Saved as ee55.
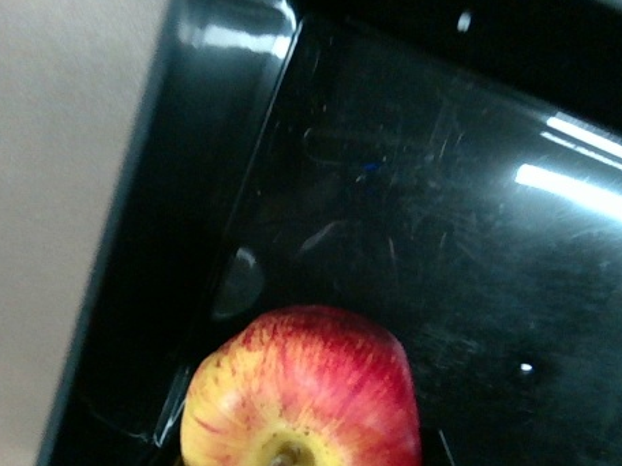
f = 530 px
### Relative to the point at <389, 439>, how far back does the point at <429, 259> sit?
10.3 cm

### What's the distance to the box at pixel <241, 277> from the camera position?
24.1 cm

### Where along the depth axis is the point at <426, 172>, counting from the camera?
22.3 cm

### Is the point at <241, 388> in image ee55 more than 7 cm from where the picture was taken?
Yes

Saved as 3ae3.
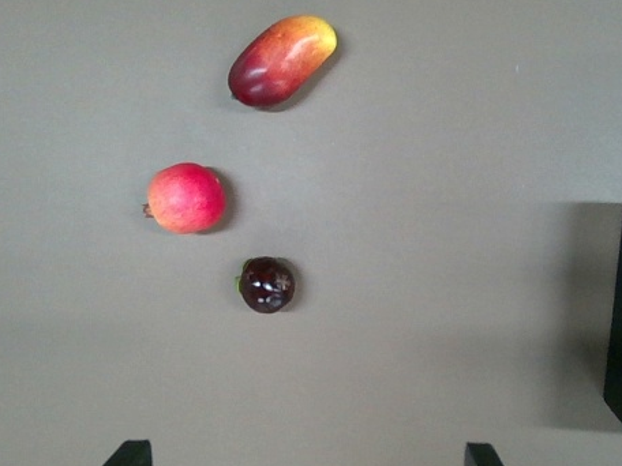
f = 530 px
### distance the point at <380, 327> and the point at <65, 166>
41.5 cm

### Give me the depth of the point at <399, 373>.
58.9 cm

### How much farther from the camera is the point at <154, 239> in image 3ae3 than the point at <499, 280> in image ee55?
40.3 cm

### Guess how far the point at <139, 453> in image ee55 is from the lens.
25.3 cm

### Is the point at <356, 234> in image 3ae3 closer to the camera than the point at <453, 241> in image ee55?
No

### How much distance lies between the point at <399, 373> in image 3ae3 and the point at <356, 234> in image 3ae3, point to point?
16.6 cm

